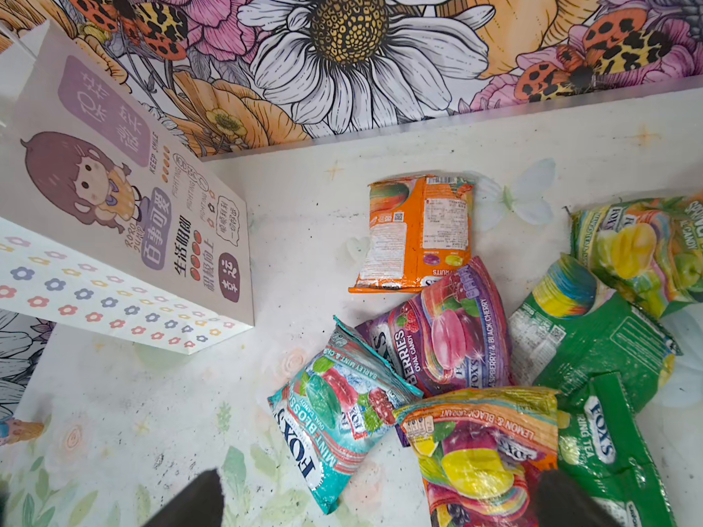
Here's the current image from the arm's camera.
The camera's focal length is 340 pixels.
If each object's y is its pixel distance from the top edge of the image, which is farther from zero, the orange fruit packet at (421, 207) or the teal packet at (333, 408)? the teal packet
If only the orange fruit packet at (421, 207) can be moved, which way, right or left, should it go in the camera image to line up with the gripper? left
